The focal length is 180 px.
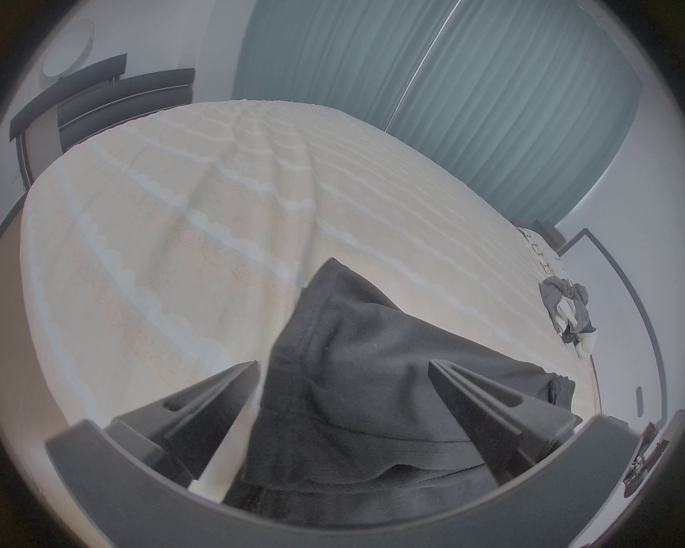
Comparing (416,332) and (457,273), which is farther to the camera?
(457,273)

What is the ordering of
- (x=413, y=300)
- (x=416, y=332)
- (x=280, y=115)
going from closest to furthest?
(x=416, y=332) < (x=413, y=300) < (x=280, y=115)

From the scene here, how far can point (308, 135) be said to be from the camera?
357 millimetres

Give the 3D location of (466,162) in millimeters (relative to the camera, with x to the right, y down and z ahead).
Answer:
(952, -859, 1121)

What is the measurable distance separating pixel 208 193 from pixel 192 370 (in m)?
0.157

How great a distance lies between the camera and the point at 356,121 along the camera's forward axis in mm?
828

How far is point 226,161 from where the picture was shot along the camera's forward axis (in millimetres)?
187

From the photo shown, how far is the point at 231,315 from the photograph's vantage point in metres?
0.102

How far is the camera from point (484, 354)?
0.492 ft

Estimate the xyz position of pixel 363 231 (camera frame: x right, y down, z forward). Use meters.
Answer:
(0.024, -0.048, 0.206)

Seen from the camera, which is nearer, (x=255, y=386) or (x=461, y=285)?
(x=255, y=386)

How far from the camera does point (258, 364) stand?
0.093 meters

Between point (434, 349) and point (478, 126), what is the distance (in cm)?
163.9

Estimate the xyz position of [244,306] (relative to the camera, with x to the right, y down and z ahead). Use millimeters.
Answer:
(-62, 21, 109)

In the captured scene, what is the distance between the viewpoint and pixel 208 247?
0.391 ft

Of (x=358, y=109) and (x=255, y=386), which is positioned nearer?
(x=255, y=386)

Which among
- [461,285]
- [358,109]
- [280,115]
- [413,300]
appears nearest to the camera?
[413,300]

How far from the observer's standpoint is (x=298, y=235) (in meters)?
0.160

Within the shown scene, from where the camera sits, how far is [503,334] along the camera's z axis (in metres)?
0.202

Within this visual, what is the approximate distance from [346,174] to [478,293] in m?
0.275

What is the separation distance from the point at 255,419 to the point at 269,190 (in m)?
0.200

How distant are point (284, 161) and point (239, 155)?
64mm

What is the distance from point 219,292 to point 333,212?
0.146 m
